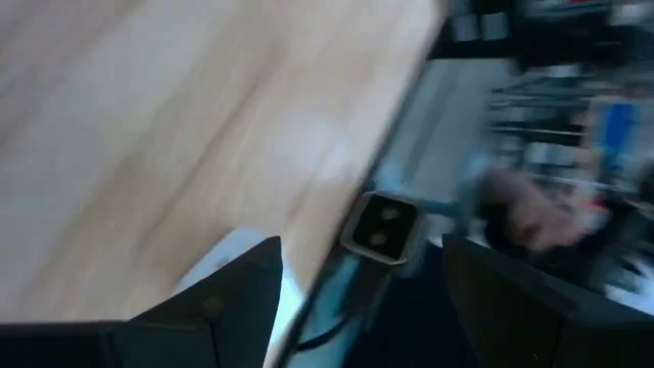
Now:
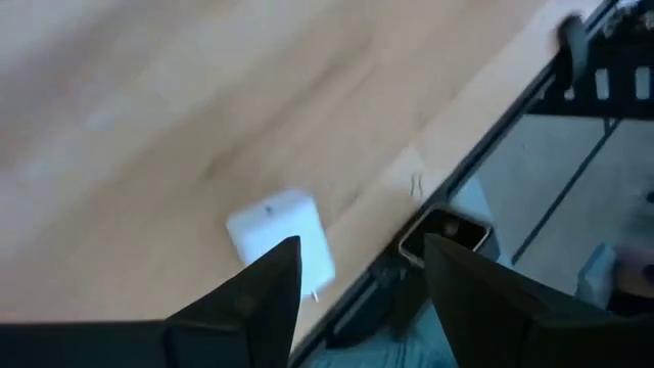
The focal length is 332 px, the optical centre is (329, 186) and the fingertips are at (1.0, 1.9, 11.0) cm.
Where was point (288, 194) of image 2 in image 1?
[234, 235]
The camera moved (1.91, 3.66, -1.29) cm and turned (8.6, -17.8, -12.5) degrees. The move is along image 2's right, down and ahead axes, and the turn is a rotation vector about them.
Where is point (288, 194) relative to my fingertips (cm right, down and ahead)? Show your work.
Match in image 1: (234, 235)
Lens distortion: small
With the camera's turn undone = (234, 235) rotated by (-8.6, 17.8, 12.5) degrees = (324, 274)
Shift in y = 274 - 194 = 80 px
Pixels from centre = 274 - 186 = 88 px
Depth = (focal length · move down - pixels from centre · move ahead) / shift = (332 · 3.66 - 88 · (-1.29)) / 80 = (1215.12 - (-113.52)) / 80 = 1328.64 / 80 = 16.6 cm
Right of the camera = (x - centre x) · depth / focal length = (288 - 329) · 16.6 / 332 = -2.1 cm
Down from the camera = (y - centre y) · depth / focal length = (194 - 186) · 16.6 / 332 = 0.4 cm
Offset = (right, down, depth) - fingertips = (-2.1, 0.4, 16.6) - (1.0, 1.9, 11.0) = (-3.1, -1.5, 5.6) cm
Between the fingers? no
